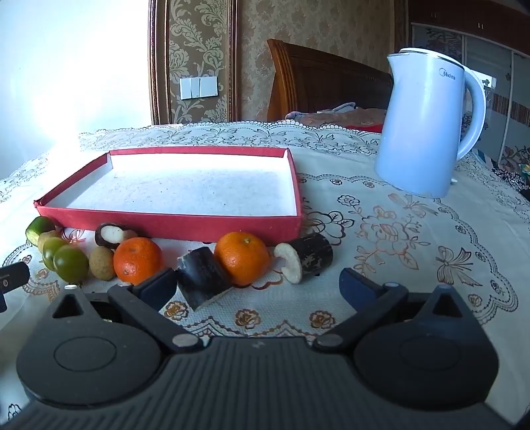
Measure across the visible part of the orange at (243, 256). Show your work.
Actual span ≈ 4.2 cm
Edges: (228, 233), (258, 278)
Span in pixels = √((258 − 228)² + (278 − 233)²) = 54 px
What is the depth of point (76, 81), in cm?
64.2
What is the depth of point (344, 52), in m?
1.511
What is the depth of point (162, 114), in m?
0.872
